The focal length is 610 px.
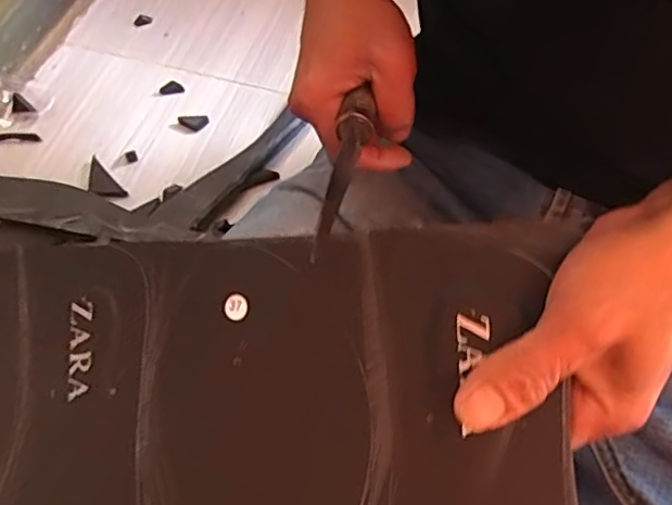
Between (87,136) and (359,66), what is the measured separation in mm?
401

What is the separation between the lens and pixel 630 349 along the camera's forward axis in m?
0.21

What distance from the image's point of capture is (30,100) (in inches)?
25.23

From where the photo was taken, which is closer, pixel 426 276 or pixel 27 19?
pixel 426 276

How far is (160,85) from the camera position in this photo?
25.58 inches

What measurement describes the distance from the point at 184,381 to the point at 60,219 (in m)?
0.34

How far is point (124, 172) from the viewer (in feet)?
1.98

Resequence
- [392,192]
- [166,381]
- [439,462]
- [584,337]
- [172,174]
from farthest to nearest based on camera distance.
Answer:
[172,174] → [392,192] → [166,381] → [439,462] → [584,337]

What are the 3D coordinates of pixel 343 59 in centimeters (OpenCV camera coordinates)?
(0.5, -10.3, 31.6)

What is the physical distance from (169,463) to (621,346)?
0.623 feet

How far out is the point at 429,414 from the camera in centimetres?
24.5

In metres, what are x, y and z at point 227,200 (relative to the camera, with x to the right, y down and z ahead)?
(-0.097, -0.049, 0.565)

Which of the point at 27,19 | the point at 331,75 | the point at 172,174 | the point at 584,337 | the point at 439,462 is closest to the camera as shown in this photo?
the point at 584,337

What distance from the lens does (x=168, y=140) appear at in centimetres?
61.7

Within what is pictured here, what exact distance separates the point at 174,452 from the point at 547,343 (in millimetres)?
163

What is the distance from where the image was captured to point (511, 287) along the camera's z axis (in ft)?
0.79

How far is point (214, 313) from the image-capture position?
279 mm

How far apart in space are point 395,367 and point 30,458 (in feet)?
0.60

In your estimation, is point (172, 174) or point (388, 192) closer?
point (388, 192)

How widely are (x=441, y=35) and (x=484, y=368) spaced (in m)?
0.20

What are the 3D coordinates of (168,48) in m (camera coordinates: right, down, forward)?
(-0.183, -0.227, 0.675)

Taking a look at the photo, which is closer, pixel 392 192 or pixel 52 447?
pixel 52 447

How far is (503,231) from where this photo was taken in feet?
0.80
